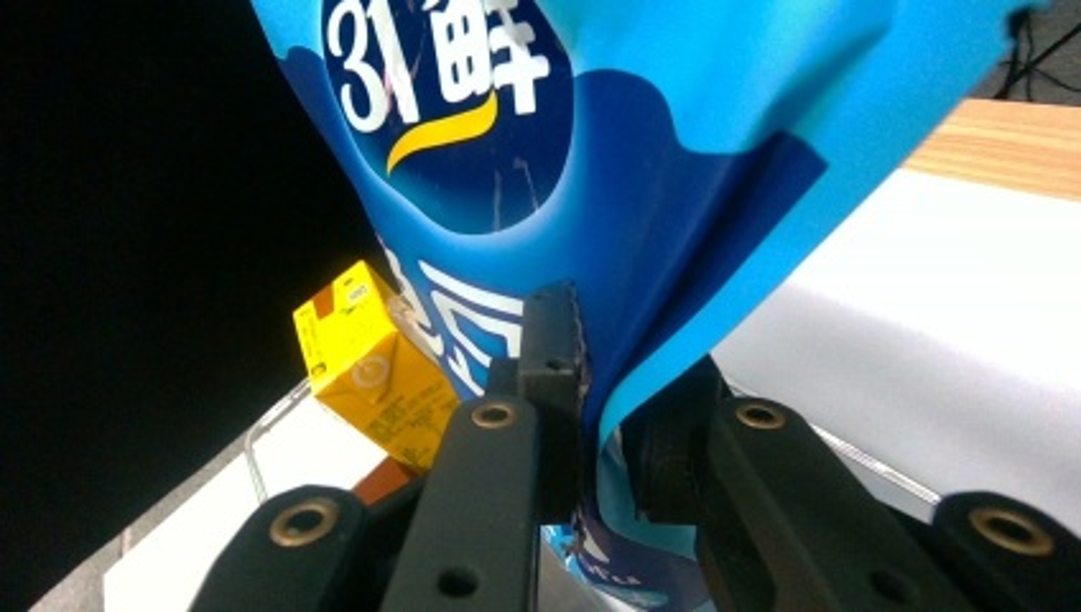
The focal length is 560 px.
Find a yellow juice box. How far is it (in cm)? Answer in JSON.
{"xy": [381, 383], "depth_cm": 21.9}
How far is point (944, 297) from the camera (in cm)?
24.2
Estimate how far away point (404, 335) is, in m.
0.21
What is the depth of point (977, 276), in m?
0.24
